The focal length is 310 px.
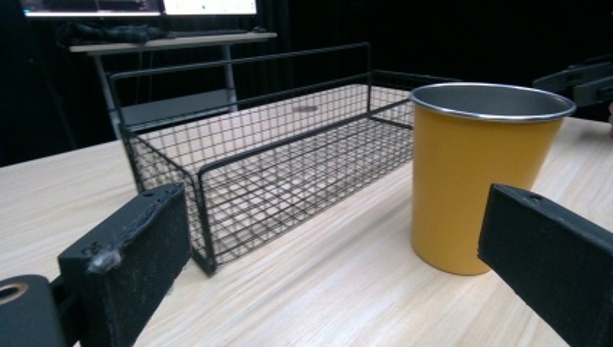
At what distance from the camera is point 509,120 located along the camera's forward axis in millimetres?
146

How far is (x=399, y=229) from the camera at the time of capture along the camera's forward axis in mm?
256

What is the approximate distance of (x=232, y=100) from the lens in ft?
7.038

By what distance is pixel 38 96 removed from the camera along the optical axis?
1.256 meters

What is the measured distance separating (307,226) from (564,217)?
205mm

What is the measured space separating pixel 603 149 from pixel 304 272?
16.44 inches

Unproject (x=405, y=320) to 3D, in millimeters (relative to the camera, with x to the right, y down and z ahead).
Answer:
(57, 84, 180)

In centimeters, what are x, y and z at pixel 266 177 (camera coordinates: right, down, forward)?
(-4.3, 0.4, 34.3)

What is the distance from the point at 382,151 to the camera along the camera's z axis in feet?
1.313

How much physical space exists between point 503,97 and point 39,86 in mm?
1620

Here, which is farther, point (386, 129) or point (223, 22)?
point (223, 22)

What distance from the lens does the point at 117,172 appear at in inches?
14.62

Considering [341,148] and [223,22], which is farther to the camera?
[223,22]

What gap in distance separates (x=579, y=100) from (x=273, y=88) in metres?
2.538

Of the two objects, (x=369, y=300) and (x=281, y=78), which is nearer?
(x=369, y=300)

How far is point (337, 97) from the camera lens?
0.667 metres

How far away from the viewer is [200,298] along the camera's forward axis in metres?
0.199

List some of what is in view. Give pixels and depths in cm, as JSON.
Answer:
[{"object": "basket", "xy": [275, 158], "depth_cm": 38.7}, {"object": "cup", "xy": [477, 174], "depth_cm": 16.7}]
